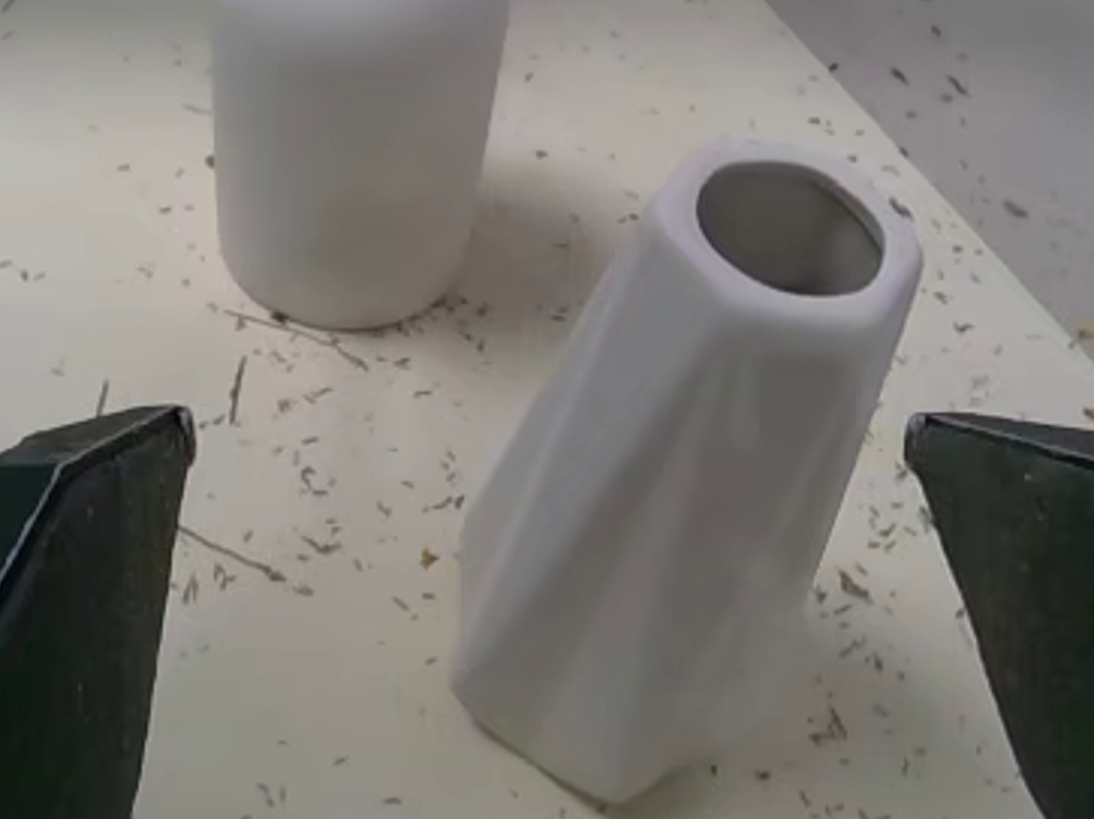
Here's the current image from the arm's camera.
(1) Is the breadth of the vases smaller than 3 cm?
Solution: No
